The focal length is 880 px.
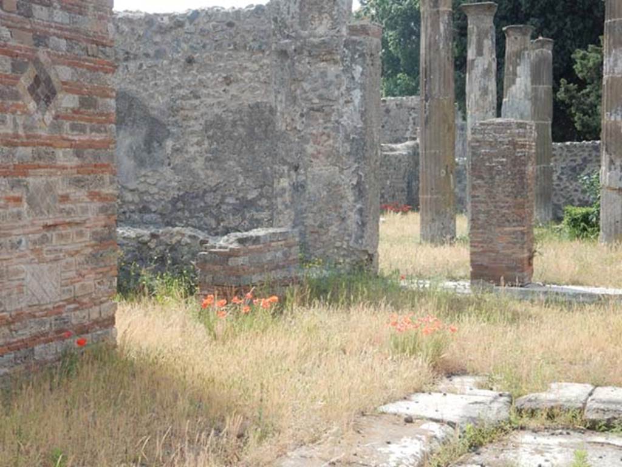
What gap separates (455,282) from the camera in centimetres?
1077

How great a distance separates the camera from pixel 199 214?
34.8ft

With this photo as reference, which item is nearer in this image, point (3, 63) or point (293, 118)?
point (3, 63)

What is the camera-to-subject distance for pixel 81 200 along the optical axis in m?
5.66

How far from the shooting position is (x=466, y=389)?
572cm

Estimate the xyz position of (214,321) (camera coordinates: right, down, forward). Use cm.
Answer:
(-73, 67, 670)

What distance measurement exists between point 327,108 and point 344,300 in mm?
2710

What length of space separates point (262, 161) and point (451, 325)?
157 inches

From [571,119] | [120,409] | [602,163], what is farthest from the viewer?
[571,119]

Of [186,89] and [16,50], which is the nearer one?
[16,50]

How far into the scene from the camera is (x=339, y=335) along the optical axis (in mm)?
6676

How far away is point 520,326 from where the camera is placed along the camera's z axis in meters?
7.33

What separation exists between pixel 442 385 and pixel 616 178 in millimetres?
8785

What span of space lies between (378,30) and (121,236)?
376 centimetres

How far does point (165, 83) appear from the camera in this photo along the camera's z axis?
10.7 meters

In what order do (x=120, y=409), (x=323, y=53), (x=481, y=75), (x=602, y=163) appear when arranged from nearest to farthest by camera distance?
(x=120, y=409)
(x=323, y=53)
(x=602, y=163)
(x=481, y=75)

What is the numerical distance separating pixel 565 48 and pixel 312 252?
16901mm

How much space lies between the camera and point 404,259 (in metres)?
12.1

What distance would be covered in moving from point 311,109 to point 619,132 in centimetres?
584

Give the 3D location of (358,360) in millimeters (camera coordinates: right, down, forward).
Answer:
(323, 862, 5992)

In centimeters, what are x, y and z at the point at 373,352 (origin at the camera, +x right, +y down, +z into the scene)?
(44, 85, 627)

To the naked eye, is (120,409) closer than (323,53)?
Yes

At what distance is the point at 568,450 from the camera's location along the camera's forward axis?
473 centimetres
